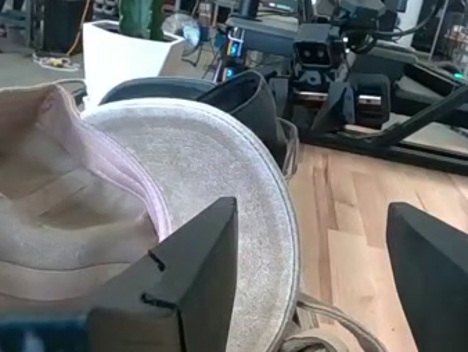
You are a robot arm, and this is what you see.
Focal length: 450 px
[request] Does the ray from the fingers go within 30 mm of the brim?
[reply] No
